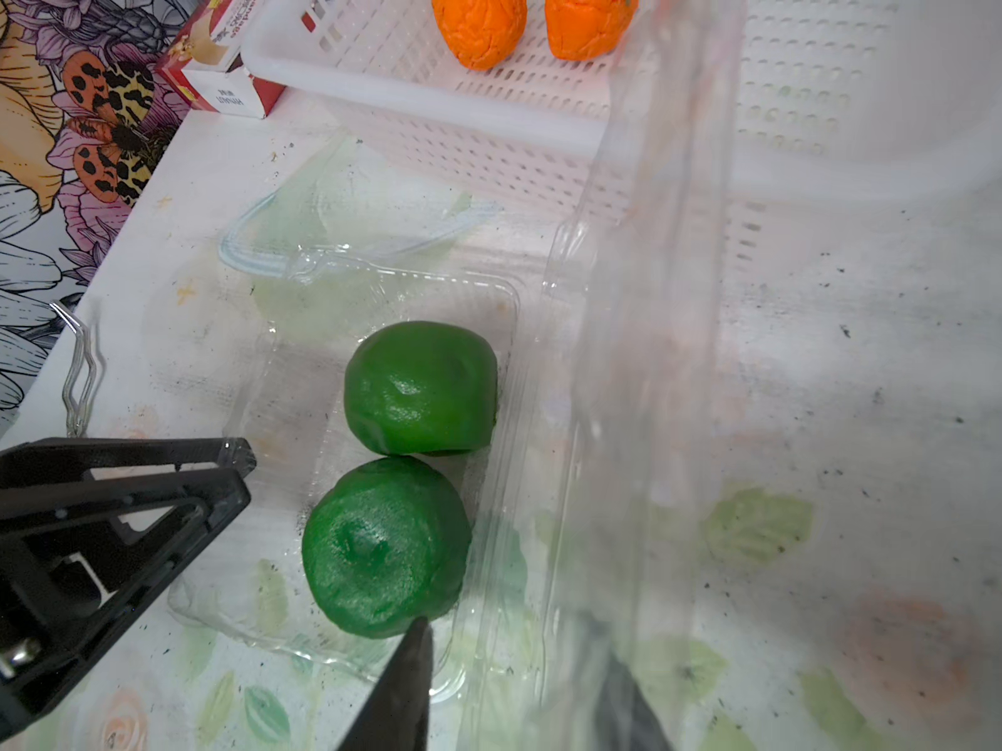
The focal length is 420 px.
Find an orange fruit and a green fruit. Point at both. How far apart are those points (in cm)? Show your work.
Orange fruit: pixel (483, 27), depth: about 27.8 cm
Green fruit: pixel (387, 536), depth: about 18.4 cm
Offset in the image plane: about 28.5 cm
Depth offset = 27.8 - 18.4 = 9.4 cm
Total distance = sqrt(offset in the image plane^2 + depth offset^2) = sqrt(28.5^2 + 9.4^2) = 30.0 cm
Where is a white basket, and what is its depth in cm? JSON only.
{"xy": [867, 102], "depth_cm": 22.4}
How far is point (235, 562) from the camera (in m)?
0.26
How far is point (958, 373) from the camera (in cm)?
17.7
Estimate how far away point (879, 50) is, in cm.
23.0
